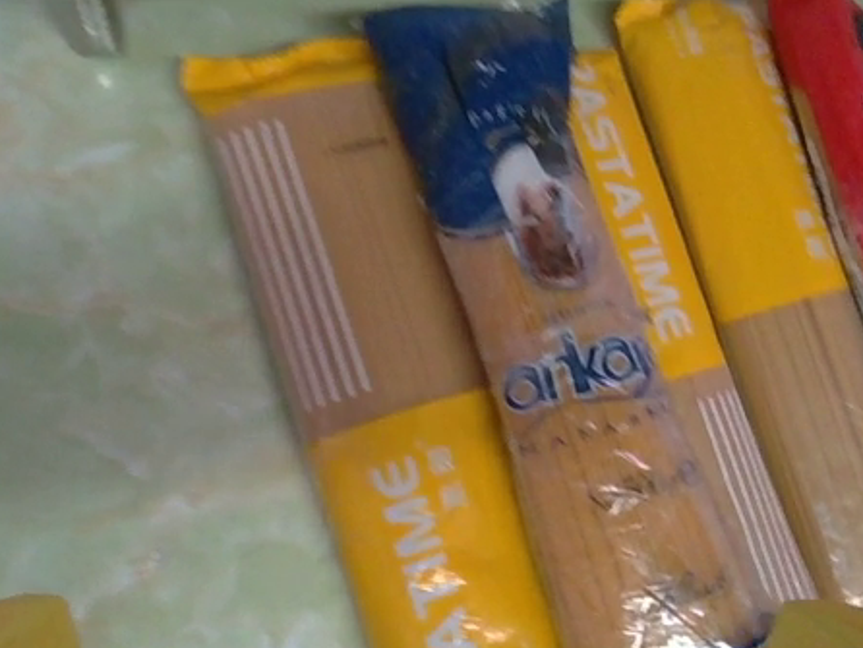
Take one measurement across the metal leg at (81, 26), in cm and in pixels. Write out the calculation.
True span ~ 2.5 cm
Endpoints: (57, 26), (120, 26)
Span in pixels = 120 - 57 = 63 px
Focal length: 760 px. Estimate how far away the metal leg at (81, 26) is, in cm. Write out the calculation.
Depth = focal length * true span / span in pixels = 760 * 2.5 / 63 = 30.2 cm
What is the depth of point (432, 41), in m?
0.281
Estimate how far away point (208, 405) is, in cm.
27.9
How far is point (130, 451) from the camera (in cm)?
26.9
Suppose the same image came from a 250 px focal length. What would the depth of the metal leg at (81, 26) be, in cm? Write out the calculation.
Depth = focal length * true span / span in pixels = 250 * 2.5 / 63 = 9.9 cm
